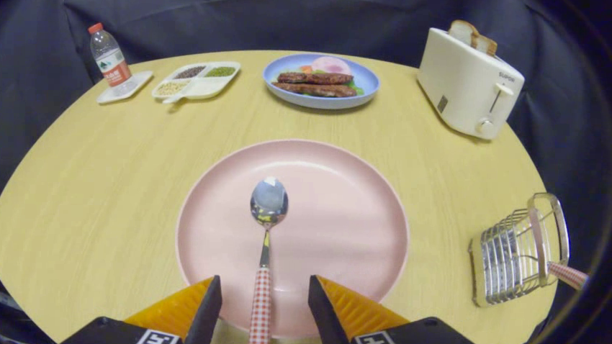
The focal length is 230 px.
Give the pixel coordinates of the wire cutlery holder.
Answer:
[515,252]

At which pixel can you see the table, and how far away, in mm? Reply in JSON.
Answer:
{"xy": [109, 191], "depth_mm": 205}

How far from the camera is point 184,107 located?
1.088 feet

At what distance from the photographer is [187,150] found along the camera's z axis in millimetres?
260

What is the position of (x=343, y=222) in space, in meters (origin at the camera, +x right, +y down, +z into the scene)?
(0.035, 0.052, 0.204)

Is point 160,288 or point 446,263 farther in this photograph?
point 446,263

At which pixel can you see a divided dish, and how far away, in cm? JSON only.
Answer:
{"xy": [197, 80], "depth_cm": 36.2}

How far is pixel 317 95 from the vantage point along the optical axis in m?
0.32

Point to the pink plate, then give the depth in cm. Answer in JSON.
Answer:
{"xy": [346, 204], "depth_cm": 21.7}

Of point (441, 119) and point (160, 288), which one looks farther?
point (441, 119)

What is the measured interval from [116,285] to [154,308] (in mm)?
121

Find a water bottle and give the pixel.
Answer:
(109, 64)

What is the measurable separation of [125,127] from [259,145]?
264mm

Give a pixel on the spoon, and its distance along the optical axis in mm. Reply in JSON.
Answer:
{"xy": [263, 262], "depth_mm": 163}

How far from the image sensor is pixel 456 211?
0.22 metres

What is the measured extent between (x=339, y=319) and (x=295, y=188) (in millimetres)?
154

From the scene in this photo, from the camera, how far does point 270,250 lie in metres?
0.18

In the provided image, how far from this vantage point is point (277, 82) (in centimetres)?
33.8

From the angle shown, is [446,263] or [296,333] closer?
[296,333]

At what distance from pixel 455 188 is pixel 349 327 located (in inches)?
9.61

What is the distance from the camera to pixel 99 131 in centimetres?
28.9

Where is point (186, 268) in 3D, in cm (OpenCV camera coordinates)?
(-8.9, 8.5, 14.6)

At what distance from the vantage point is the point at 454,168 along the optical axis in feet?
0.89
